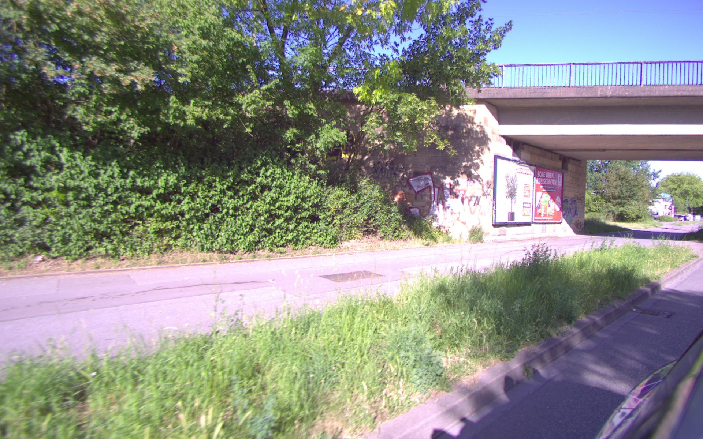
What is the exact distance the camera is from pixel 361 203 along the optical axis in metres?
11.7

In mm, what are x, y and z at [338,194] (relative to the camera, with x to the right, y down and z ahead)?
(-250, -589, 10734)

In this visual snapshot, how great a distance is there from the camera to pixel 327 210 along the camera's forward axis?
33.8 feet

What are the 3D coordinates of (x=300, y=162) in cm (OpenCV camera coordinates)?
(-130, -140, 1013)

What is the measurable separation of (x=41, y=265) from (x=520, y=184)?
1661 cm

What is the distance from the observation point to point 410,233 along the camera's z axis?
13.0 meters

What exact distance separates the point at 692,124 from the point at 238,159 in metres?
17.3

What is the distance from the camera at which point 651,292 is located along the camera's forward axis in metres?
6.87

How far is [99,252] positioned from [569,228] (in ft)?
72.9

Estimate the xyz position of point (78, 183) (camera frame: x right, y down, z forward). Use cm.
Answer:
(-502, -57, 679)

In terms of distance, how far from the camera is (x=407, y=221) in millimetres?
13795

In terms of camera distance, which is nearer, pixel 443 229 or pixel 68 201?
pixel 68 201

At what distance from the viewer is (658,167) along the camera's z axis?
5764 cm

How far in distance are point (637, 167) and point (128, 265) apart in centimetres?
7266

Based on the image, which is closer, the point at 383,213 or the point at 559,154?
the point at 383,213

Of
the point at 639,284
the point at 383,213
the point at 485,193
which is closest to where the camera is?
the point at 639,284

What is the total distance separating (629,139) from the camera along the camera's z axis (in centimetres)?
1618

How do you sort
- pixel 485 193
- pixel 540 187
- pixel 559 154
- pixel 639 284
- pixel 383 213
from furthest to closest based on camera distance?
pixel 559 154 → pixel 540 187 → pixel 485 193 → pixel 383 213 → pixel 639 284

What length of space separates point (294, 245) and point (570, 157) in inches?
709

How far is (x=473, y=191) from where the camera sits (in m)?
14.5

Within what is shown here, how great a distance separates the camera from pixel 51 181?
639 centimetres

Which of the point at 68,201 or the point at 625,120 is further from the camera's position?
the point at 625,120

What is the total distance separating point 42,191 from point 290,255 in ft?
16.5
